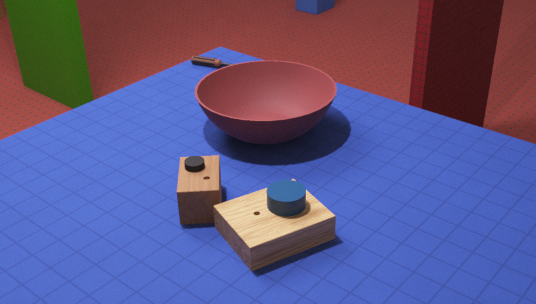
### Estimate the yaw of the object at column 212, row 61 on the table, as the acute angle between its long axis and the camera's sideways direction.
23°.

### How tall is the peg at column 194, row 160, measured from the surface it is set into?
0.8 cm.

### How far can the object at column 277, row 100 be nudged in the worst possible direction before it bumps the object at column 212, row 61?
10.2 cm.

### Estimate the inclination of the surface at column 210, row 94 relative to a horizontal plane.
62°.

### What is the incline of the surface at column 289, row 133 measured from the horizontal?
56°.

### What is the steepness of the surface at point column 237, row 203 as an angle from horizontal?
0°.

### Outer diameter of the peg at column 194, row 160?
2.2 cm.

